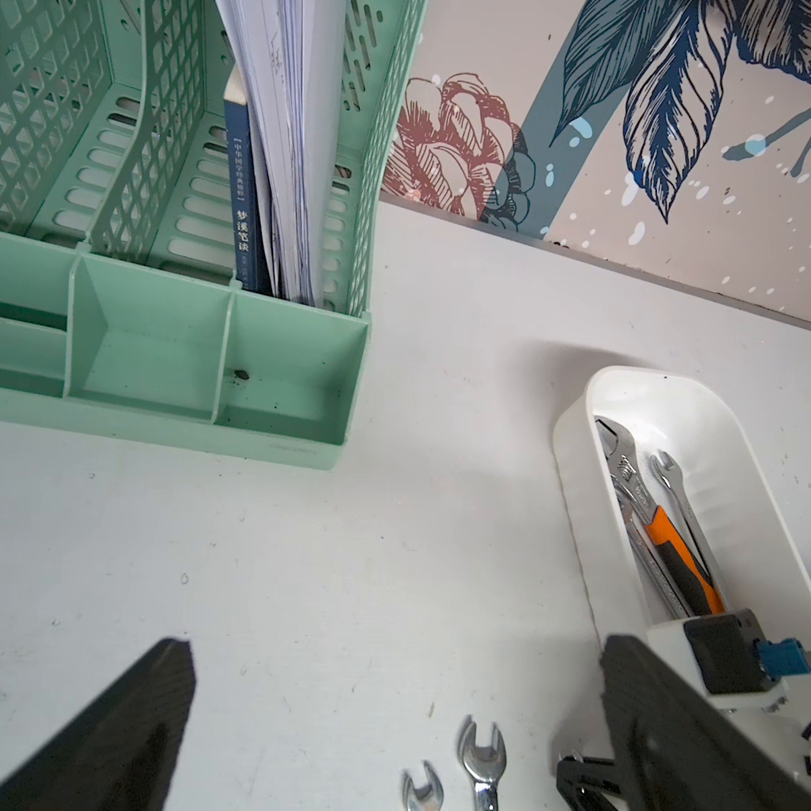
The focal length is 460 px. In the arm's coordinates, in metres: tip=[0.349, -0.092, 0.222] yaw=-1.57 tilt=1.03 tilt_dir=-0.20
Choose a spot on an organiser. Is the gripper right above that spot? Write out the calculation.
Organiser: pixel (4, 277)
Where the gripper would land: (285, 670)
Error right in the picture ≈ -0.190 m
Error up in the picture ≈ 0.186 m
Picture right, in the arm's axes = (cos(yaw), sin(yaw)) = (cos(-1.57), sin(-1.57)) = (0.001, -1.000)
Picture up, in the arm's axes = (-sin(yaw), cos(yaw)) = (1.000, 0.001)
Move = error right · picture right + error up · picture up = -0.190 · (0.001, -1.000) + 0.186 · (1.000, 0.001) = (0.186, 0.190) m
Goal = tip + move = (0.349, -0.092) + (0.186, 0.190) = (0.535, 0.098) m
Distance to move = √(0.186² + 0.190²) = 0.266 m
Lined up (within 0.02 m)? 0.266 ≥ 0.02, so no
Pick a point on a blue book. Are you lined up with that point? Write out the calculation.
Blue book: pixel (252, 274)
Where the gripper would land: (285, 670)
Error right in the picture ≈ -0.053 m
Error up in the picture ≈ 0.192 m
Picture right, in the arm's axes = (cos(yaw), sin(yaw)) = (cos(-1.57), sin(-1.57)) = (0.001, -1.000)
Picture up, in the arm's axes = (-sin(yaw), cos(yaw)) = (1.000, 0.001)
Move = error right · picture right + error up · picture up = -0.053 · (0.001, -1.000) + 0.192 · (1.000, 0.001) = (0.192, 0.053) m
Goal = tip + move = (0.349, -0.092) + (0.192, 0.053) = (0.541, -0.039) m
Distance to move = √(0.192² + 0.053²) = 0.199 m
Lined up (within 0.02 m)? 0.199 ≥ 0.02, so no
